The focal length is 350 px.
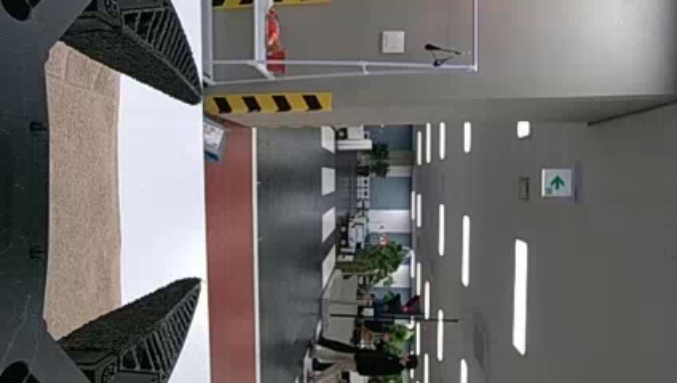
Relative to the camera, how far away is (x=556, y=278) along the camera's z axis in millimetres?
3114

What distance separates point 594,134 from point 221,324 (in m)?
3.101

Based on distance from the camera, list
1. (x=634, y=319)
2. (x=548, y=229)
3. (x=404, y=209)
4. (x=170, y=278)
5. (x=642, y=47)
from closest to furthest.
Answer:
1. (x=170, y=278)
2. (x=642, y=47)
3. (x=634, y=319)
4. (x=548, y=229)
5. (x=404, y=209)

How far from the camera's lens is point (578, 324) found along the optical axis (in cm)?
276.0

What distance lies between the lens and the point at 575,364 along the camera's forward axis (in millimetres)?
2807

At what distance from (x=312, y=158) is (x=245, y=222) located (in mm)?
2997

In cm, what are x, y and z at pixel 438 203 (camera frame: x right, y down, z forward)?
(235.9, 31.9, 819.8)

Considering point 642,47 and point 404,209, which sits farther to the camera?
point 404,209

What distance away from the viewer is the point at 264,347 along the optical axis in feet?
11.197

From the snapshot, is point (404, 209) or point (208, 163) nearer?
point (208, 163)

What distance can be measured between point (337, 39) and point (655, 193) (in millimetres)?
2079

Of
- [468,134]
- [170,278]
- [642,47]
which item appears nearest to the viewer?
[170,278]

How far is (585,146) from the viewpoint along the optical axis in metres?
2.685

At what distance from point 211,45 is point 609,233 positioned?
9.664 feet

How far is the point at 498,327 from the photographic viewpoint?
4.584 m

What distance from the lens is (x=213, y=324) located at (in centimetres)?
235.8

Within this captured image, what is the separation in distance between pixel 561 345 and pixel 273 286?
109.15 inches

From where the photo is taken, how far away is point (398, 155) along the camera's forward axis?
8.748m

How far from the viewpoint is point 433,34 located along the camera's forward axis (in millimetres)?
1958

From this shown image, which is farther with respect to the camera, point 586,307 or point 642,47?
point 586,307

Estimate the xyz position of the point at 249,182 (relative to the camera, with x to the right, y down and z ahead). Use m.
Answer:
(-0.772, -0.064, 3.011)

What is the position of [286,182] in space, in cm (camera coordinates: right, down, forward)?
(-63.4, -8.9, 422.6)

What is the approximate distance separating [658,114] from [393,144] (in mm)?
6834
